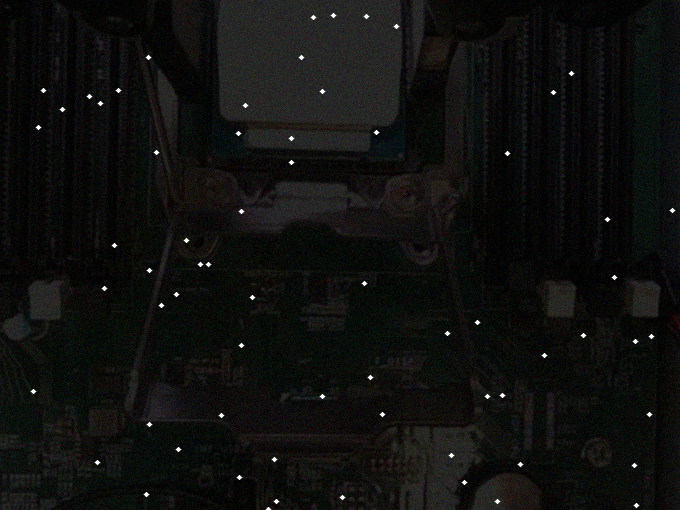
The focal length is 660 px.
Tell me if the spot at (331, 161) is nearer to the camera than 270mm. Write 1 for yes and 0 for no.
1
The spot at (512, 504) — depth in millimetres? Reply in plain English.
The distance from the camera to the spot at (512, 504) is 160mm.
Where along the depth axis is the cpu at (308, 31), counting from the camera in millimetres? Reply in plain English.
The z-distance from the camera to the cpu at (308, 31) is 152mm.
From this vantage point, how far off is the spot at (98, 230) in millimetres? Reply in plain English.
The distance between the lens and the spot at (98, 230) is 160mm.
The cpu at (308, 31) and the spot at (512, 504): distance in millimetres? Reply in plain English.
The real-world distance between the cpu at (308, 31) and the spot at (512, 504) is approximately 124mm.
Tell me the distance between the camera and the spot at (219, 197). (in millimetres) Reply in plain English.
In this image, the depth of the spot at (219, 197) is roughly 159mm.
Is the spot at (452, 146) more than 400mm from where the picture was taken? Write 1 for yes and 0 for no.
0
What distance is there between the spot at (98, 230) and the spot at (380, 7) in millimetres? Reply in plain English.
In the real scene, the spot at (98, 230) and the spot at (380, 7) are separated by 85mm, point to point.
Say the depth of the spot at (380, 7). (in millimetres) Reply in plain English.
The spot at (380, 7) appears at a camera distance of 154mm.
